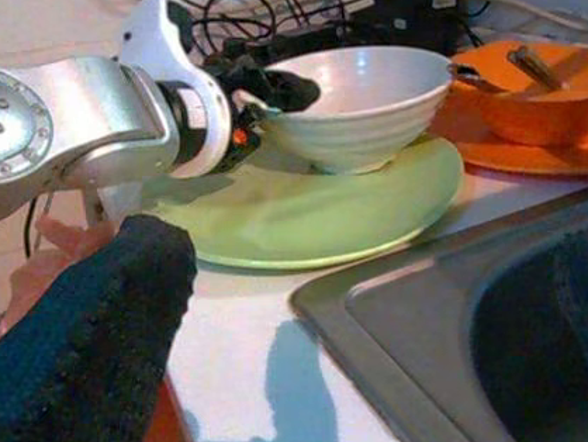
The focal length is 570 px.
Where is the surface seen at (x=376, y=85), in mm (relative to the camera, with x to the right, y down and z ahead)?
(66, -111, 452)

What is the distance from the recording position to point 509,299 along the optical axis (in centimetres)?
30.2

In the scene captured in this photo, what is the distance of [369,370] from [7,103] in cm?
18.6

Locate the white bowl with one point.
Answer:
(360, 100)

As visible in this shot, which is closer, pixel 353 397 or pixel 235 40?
pixel 353 397

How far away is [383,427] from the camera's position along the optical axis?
21.7 centimetres

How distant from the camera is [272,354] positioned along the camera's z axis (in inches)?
10.35

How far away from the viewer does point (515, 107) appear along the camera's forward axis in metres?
0.40

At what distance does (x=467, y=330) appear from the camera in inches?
10.33

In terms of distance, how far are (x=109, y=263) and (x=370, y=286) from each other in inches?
8.86

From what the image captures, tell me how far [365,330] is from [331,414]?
2.04 inches

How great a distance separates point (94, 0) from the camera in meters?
0.76

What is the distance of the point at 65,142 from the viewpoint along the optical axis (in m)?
0.25

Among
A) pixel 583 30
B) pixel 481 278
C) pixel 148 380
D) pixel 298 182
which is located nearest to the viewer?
pixel 148 380

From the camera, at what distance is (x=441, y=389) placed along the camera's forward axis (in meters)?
0.23

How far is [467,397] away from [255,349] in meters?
0.10

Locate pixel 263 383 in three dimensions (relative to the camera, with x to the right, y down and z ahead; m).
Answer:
(-0.013, 0.069, 0.247)
